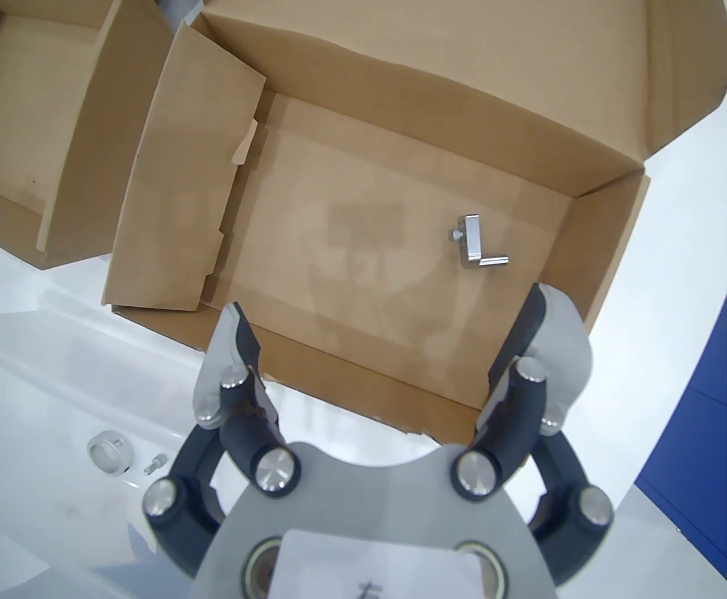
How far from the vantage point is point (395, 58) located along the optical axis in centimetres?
15.8

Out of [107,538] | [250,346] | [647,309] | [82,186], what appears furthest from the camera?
[107,538]

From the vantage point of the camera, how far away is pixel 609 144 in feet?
0.511

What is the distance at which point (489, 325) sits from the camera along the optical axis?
235 millimetres

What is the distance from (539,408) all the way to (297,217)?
0.217 metres

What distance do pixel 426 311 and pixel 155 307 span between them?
0.222m

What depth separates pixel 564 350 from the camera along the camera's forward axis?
0.270 feet

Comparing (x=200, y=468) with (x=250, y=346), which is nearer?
(x=200, y=468)

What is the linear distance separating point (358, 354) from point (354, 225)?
0.114 m

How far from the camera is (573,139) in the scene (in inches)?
6.44

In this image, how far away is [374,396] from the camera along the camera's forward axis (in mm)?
210

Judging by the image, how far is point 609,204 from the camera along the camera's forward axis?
0.184 m

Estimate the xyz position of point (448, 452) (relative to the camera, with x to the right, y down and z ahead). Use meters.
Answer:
(0.018, 0.038, 0.062)

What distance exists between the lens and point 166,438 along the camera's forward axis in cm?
27.1

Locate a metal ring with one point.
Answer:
(109,452)

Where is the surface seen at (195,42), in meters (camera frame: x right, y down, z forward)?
(-0.118, -0.165, 0.165)

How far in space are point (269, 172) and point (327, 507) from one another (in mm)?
243
